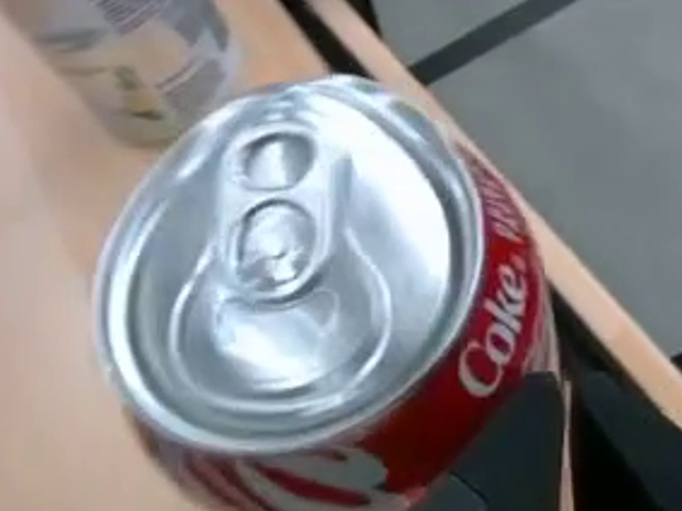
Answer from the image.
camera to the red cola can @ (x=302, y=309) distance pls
Roughly 0.097 m
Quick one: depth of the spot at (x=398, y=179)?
Roughly 0.101 m
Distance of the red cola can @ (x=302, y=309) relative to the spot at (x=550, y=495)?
Roughly 0.039 m
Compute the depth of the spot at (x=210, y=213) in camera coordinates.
Roughly 0.106 m
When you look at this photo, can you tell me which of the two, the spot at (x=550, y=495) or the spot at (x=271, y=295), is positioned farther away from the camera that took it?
The spot at (x=271, y=295)
